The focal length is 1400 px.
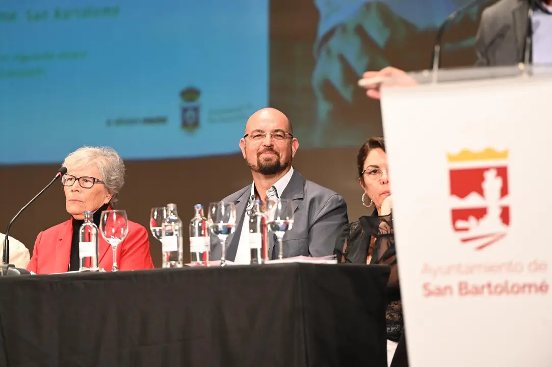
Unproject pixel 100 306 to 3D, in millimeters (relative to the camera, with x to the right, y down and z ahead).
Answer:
(-481, 338, 3850)

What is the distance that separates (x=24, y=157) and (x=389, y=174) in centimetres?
722

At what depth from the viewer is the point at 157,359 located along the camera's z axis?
3779 millimetres

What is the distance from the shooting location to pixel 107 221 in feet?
15.2

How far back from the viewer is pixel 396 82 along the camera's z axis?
9.19ft

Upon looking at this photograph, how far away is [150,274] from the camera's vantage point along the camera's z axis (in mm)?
3768

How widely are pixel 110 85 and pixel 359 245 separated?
4545 mm

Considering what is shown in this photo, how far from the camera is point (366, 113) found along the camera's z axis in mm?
8812

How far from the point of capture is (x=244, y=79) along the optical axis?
9.08 m

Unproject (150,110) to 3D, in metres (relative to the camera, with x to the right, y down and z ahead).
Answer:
(-0.84, -0.49, 9.38)

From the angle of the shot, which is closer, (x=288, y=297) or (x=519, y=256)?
(x=519, y=256)

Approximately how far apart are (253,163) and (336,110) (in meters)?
2.21

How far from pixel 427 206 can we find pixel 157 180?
273 inches

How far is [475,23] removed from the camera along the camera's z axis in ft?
27.9

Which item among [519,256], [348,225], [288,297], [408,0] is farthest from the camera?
[408,0]

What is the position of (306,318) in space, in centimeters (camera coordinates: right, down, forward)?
(8, 35, 358)

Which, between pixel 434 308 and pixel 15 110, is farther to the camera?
pixel 15 110

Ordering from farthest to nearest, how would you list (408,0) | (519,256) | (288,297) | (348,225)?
(408,0) > (348,225) > (288,297) > (519,256)

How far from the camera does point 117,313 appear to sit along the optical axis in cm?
382

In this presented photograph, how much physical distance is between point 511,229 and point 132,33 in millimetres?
7032

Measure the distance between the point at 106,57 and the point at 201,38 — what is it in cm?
72

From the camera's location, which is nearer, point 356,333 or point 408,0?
point 356,333

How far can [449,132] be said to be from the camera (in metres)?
2.66
